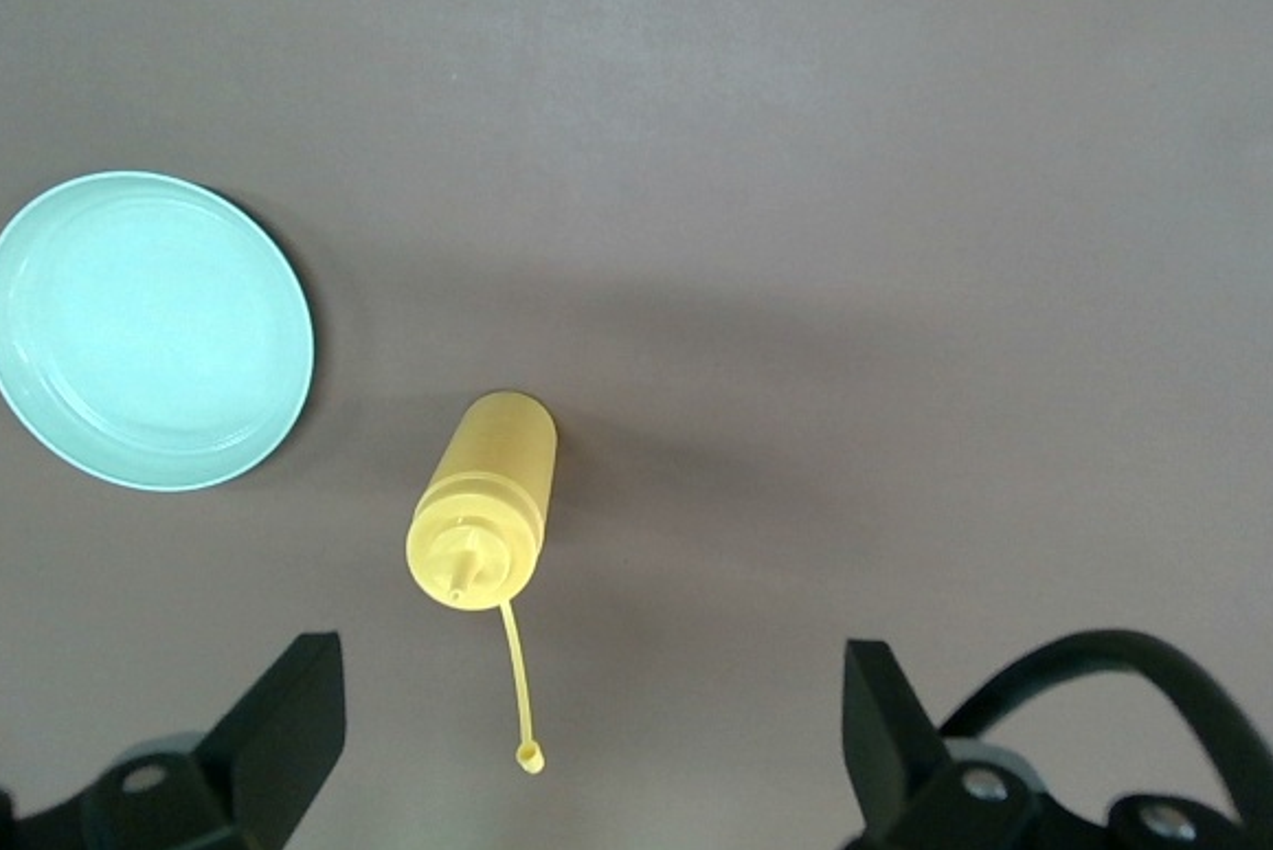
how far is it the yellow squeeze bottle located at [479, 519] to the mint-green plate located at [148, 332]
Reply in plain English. Measured point to point, the yellow squeeze bottle located at [479, 519] and the mint-green plate located at [148, 332] are 28.1 cm apart.
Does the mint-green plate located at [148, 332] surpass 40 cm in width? no
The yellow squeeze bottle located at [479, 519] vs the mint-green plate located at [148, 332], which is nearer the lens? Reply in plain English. Of the two, the yellow squeeze bottle located at [479, 519] and the mint-green plate located at [148, 332], the one nearest the camera is the yellow squeeze bottle.
